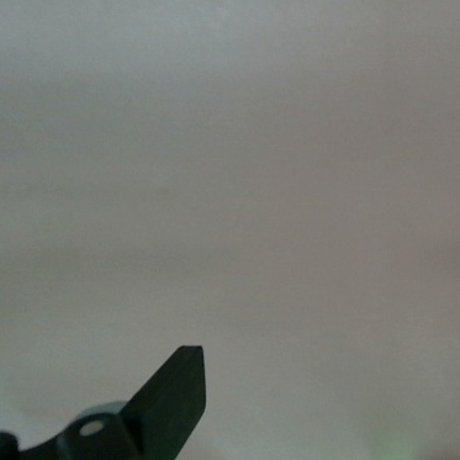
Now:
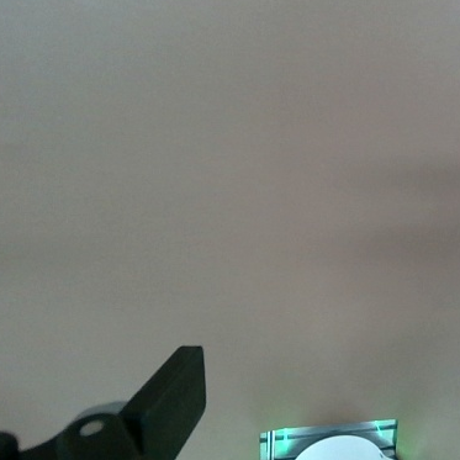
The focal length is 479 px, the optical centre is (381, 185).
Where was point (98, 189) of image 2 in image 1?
[229, 225]
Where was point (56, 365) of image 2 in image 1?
hidden
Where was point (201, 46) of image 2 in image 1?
[313, 93]
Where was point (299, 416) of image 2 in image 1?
[412, 448]
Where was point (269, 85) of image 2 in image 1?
[376, 125]
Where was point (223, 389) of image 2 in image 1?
[339, 415]
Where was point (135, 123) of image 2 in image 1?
[258, 166]
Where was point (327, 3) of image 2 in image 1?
[430, 41]
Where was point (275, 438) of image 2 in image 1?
out of view
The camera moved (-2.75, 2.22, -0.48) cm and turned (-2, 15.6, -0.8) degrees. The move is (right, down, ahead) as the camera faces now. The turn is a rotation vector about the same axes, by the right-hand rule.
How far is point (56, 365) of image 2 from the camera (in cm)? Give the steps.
Same point in image 1: hidden, so can't triangulate
Depth ~ 56.4 cm
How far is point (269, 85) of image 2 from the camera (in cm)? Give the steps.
Same point in image 1: (376, 125)
Lens distortion: small
With the camera's turn undone = (376, 125) rotated by (2, -15.6, 0.8) degrees = (242, 104)
Shift in x = 242 - 269 = -27 px
Pixels from centre = 242 - 381 = -139 px
Depth = (focal length * move right - pixels from centre * move ahead) / shift = (479 * (-2.75) - (-139) * (-0.48)) / (-27) = (-1317.25 - 66.72) / (-27) = -1383.97 / (-27) = 51.3 cm
